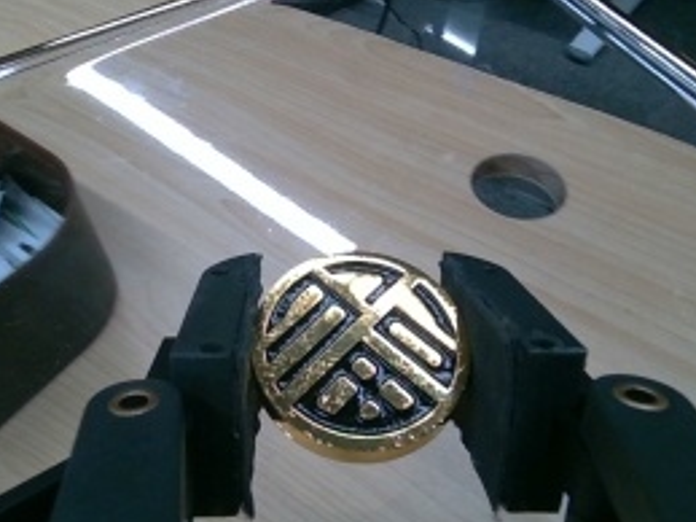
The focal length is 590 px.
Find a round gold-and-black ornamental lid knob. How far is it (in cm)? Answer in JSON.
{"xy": [358, 345], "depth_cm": 8.6}
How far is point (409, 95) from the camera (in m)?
0.365
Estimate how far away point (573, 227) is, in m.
0.293
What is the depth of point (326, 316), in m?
0.089
